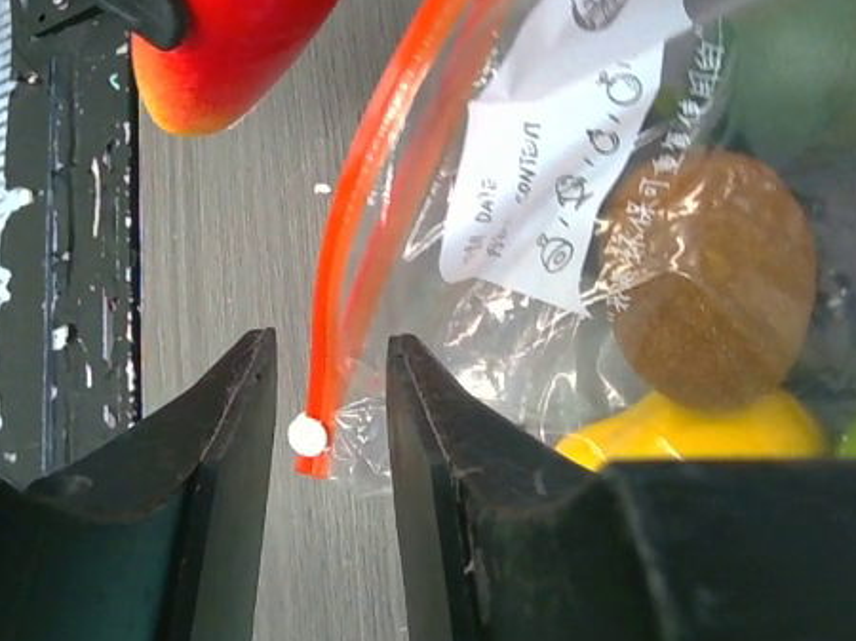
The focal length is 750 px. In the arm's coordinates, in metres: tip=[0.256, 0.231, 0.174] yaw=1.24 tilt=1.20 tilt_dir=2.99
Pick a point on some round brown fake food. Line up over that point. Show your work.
Round brown fake food: at (712, 246)
Where the gripper would land: (518, 413)
Error right in the image ≈ 0.074 m
Error up in the image ≈ 0.031 m
Image right, in the arm's axes = (cos(yaw), sin(yaw)) = (cos(1.24), sin(1.24)) = (0.325, 0.946)
Image up, in the arm's axes = (-sin(yaw), cos(yaw)) = (-0.946, 0.325)
Move = error right × image right + error up × image up = 0.074 × (0.325, 0.946) + 0.031 × (-0.946, 0.325) = (-0.005, 0.080) m
Target = tip + move = (0.256, 0.231) + (-0.005, 0.080) = (0.251, 0.311) m
Length of the move = √((-0.005)² + 0.080²) = 0.080 m
Lined up before moving (within 0.02 m)? 0.080 ≥ 0.02, so no
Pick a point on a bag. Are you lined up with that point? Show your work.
Bag: at (647, 183)
Where the gripper would land: (518, 413)
Error right in the image ≈ 0.061 m
Error up in the image ≈ 0.051 m
Image right, in the arm's axes = (cos(yaw), sin(yaw)) = (cos(1.24), sin(1.24)) = (0.325, 0.946)
Image up, in the arm's axes = (-sin(yaw), cos(yaw)) = (-0.946, 0.325)
Move = error right × image right + error up × image up = 0.061 × (0.325, 0.946) + 0.051 × (-0.946, 0.325) = (-0.028, 0.074) m
Target = tip + move = (0.256, 0.231) + (-0.028, 0.074) = (0.228, 0.305) m
Length of the move = √((-0.028)² + 0.074²) = 0.079 m
Lined up (within 0.02 m)? 0.079 ≥ 0.02, so no
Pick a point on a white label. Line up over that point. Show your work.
White label: at (554, 122)
Where the gripper would land: (518, 413)
Error right in the image ≈ 0.040 m
Error up in the image ≈ 0.070 m
Image right, in the arm's axes = (cos(yaw), sin(yaw)) = (cos(1.24), sin(1.24)) = (0.325, 0.946)
Image up, in the arm's axes = (-sin(yaw), cos(yaw)) = (-0.946, 0.325)
Move = error right × image right + error up × image up = 0.040 × (0.325, 0.946) + 0.070 × (-0.946, 0.325) = (-0.053, 0.061) m
Target = tip + move = (0.256, 0.231) + (-0.053, 0.061) = (0.203, 0.292) m
Length of the move = √((-0.053)² + 0.061²) = 0.081 m
Lined up before moving (within 0.02 m)? 0.081 ≥ 0.02, so no
